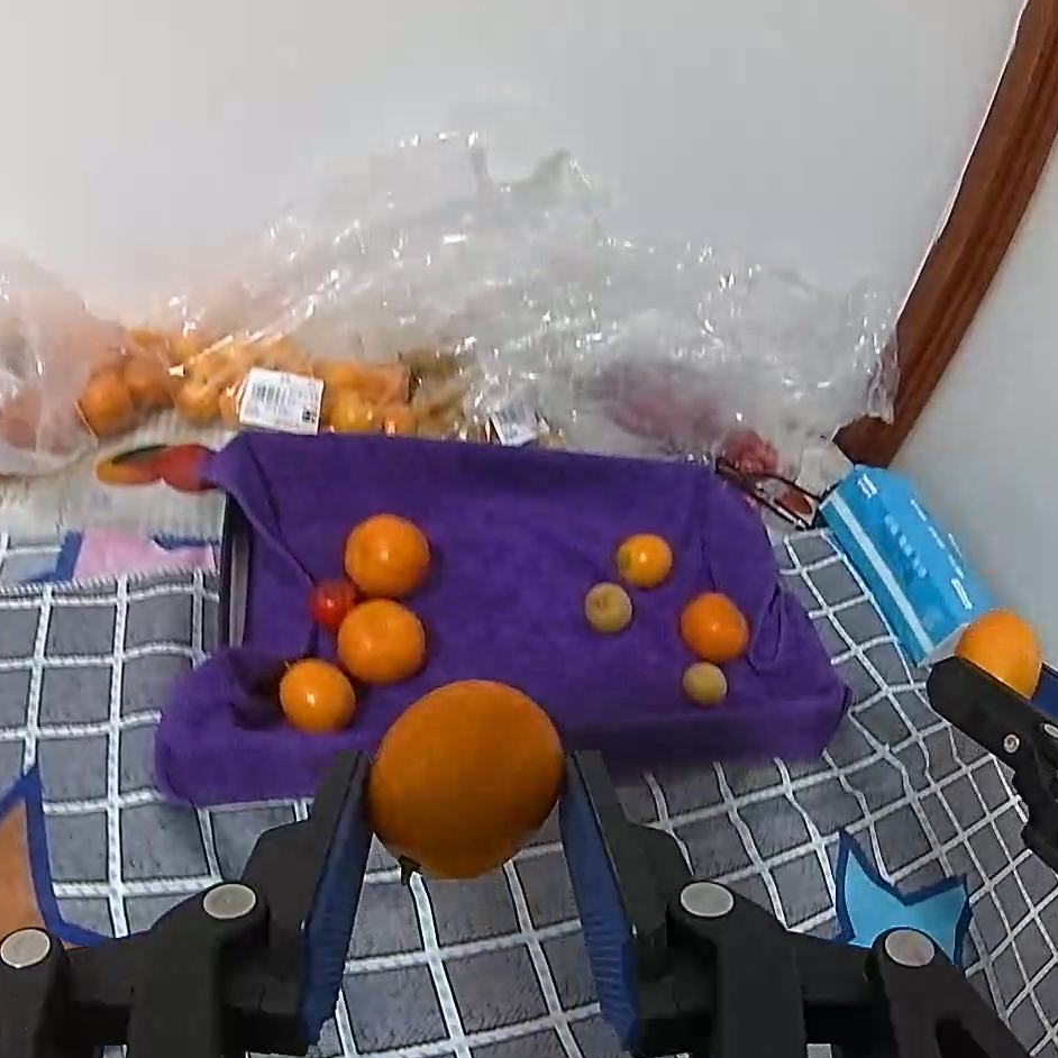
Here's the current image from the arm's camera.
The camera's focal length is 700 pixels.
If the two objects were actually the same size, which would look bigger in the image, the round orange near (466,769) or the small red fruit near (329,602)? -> the round orange
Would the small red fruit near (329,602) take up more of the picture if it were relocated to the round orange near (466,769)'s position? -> yes
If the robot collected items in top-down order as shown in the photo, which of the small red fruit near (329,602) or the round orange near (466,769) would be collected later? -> the round orange
